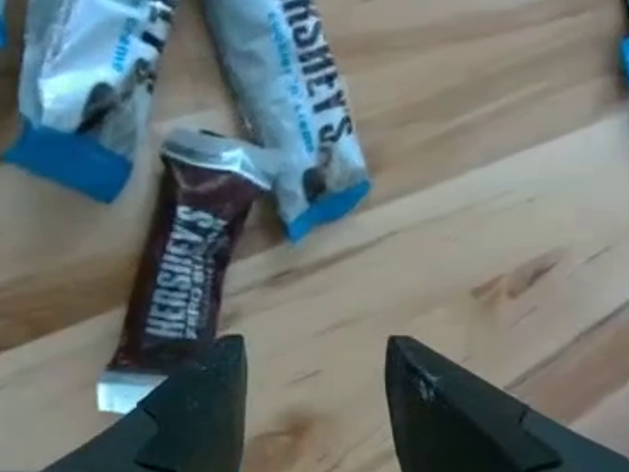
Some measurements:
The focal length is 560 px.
Could you estimate how much farther the spot at pixel (x=422, y=293) is from the camera than the spot at pixel (x=99, y=268)? Answer: approximately 0.062 m
What is the depth value of the spot at pixel (x=209, y=272)? Answer: approximately 0.147 m
What distance separates the spot at pixel (x=197, y=70) from the camera? Answer: approximately 0.152 m
Of the spot at pixel (x=595, y=465) and the spot at pixel (x=258, y=471), which has the smaller depth? Answer: the spot at pixel (x=595, y=465)
